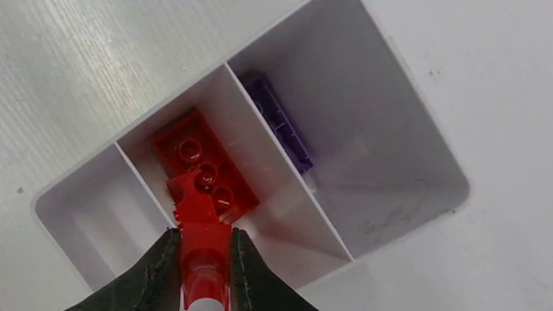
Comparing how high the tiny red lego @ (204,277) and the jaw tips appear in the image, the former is lower.
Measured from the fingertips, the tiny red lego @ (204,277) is 0.020 meters away.
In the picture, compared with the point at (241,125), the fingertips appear lower.
